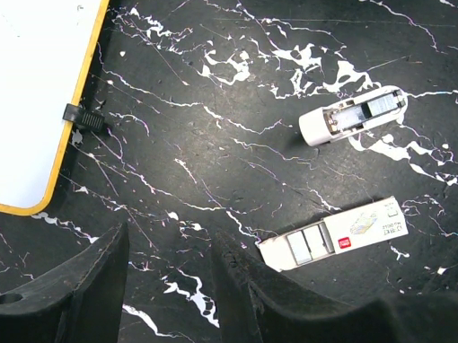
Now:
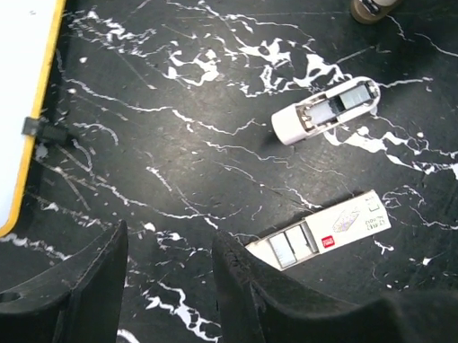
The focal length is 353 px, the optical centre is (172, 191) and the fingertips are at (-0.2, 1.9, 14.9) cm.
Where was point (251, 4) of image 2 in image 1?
[286, 9]
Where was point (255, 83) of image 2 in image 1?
[285, 85]
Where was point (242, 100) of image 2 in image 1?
[271, 101]
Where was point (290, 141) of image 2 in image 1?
[314, 143]
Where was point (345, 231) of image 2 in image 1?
[362, 234]
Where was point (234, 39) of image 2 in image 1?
[268, 42]
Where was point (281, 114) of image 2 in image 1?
[308, 116]
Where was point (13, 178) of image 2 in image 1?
[51, 160]
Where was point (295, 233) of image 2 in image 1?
[312, 233]
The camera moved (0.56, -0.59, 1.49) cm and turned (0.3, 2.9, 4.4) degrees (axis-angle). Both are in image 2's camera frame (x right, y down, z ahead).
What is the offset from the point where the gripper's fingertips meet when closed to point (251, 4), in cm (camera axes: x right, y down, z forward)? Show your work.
Match in image 1: (286, 9)
Lens distortion: small
Without the rotation = (286, 9) rotated by (-0.3, -2.9, -4.4) degrees = (252, 6)
Disparity in y = 6 - 4 = 2 px, too small to triangulate
Estimated depth ~ 27.6 cm
Right of the camera ~ 6.2 cm
Down from the camera ~ -14.8 cm
From the fingertips = (right, down, depth) - fingertips = (6.2, -14.8, 27.6) - (-0.2, 1.9, 14.9) = (6.4, -16.7, 12.7) cm
Between the fingers? no
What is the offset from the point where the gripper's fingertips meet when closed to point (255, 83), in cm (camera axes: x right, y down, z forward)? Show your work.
Match in image 1: (285, 85)
Lens distortion: small
Without the rotation = (285, 85) rotated by (-0.3, -2.9, -4.4) degrees = (257, 81)
Disparity in x = 257 - 255 = 2 px, too small to triangulate
Estimated depth ~ 27.7 cm
Right of the camera ~ 6.6 cm
Down from the camera ~ -8.6 cm
From the fingertips = (right, down, depth) - fingertips = (6.6, -8.6, 27.7) - (-0.2, 1.9, 14.9) = (6.8, -10.5, 12.8) cm
Between the fingers? no
